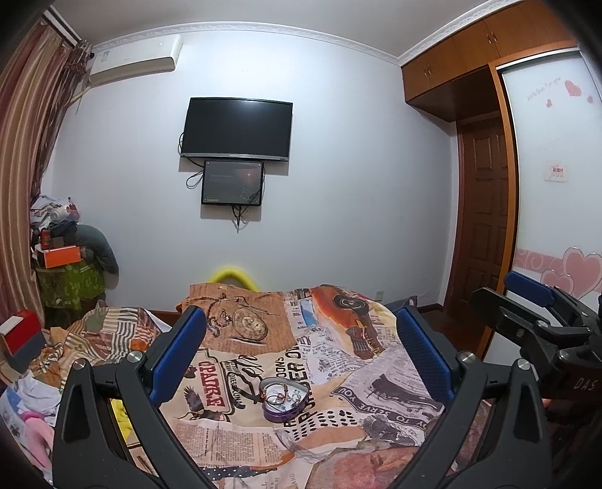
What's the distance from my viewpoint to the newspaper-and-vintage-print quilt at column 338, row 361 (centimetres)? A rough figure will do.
51cm, roughly.
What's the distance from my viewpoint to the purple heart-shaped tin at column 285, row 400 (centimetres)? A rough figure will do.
37cm, roughly.
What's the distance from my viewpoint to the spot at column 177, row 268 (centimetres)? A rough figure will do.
145cm, roughly.
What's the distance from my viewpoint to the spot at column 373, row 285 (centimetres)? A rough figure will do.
188cm, roughly.
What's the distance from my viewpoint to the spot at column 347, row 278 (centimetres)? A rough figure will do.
180cm, roughly.
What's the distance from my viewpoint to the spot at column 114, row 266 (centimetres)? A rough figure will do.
126cm, roughly.
